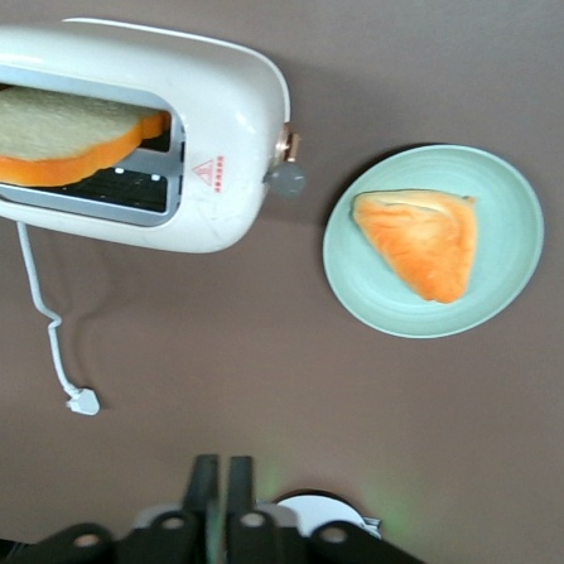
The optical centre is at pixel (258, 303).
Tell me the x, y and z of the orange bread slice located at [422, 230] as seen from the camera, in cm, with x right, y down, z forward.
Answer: (14.6, -6.6, 43.2)
